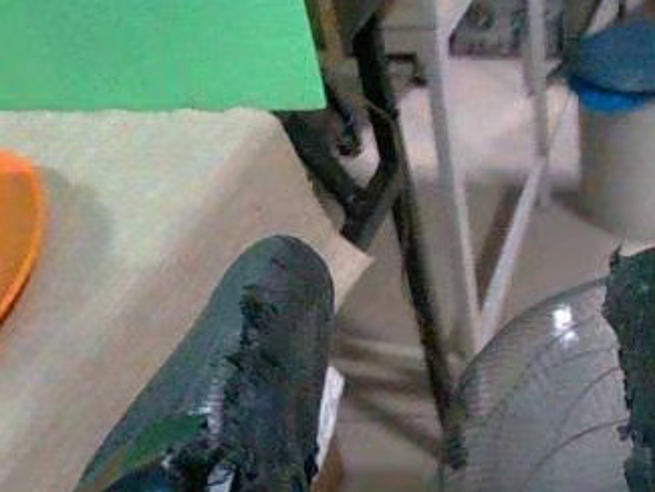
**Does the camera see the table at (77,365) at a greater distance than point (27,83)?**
No.

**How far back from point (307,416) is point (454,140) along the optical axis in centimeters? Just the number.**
74.3

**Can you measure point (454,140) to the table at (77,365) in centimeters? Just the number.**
58.0

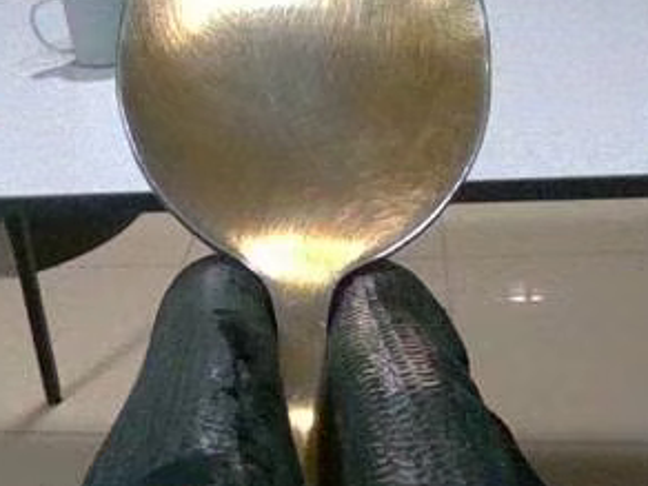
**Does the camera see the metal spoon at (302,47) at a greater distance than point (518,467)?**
Yes.

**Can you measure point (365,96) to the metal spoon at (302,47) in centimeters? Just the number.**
1.0

